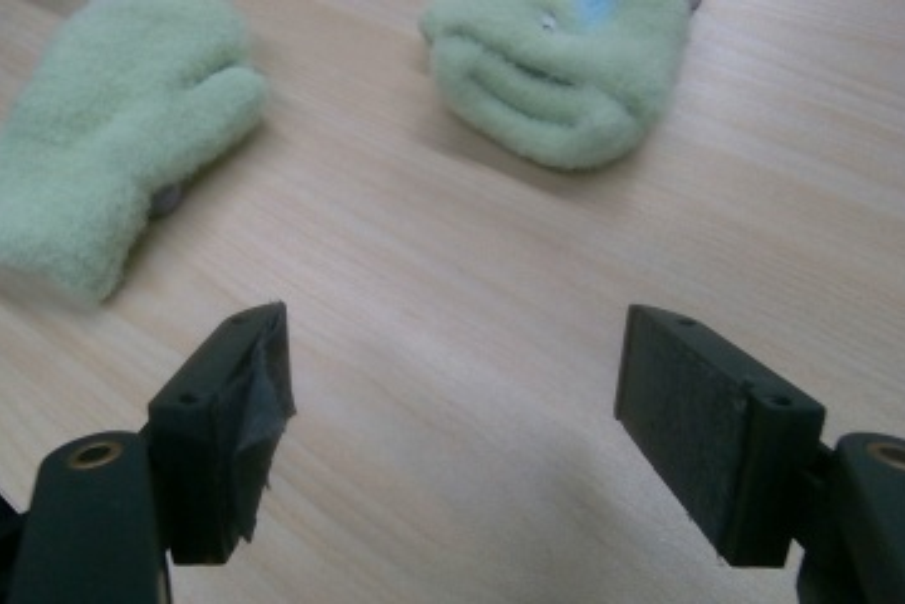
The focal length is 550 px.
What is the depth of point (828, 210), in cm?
15.0
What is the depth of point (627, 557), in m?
0.113
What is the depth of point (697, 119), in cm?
17.1
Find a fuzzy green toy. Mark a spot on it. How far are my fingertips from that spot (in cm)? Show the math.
Where the fingertips would meet: pixel (446, 333), depth ≈ 11.2 cm
Fuzzy green toy: pixel (554, 69), depth ≈ 15.2 cm
Forward = object depth - fingertip depth = 15.2 - 11.2 = 4.0 cm
Right of the fingertips ≈ 3.3 cm
Down from the fingertips ≈ -7.1 cm
Straight-line distance = sqrt(forward^2 + right^2 + down^2) = sqrt(4.0^2 + 3.3^2 + (-7.1)^2) = 8.8 cm
